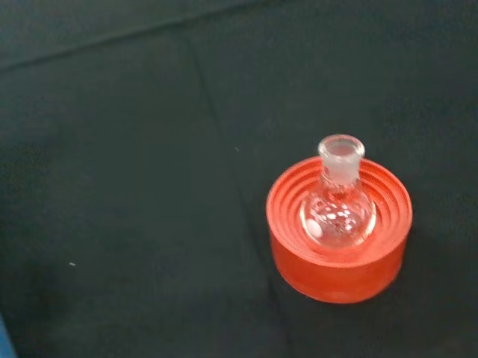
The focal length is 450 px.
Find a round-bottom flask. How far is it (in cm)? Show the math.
Position in the image: (337, 212)
Edges: (324, 139), (344, 247)
Apparent size = √((344 - 324)² + (247 - 139)²) = 110 px
Real size ≈ 7.3 cm
Depth = focal length × real size / apparent size = 450 × 7.3 / 110 = 29.9 cm
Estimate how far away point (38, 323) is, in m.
0.332
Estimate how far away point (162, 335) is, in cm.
31.4
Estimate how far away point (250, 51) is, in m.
0.511
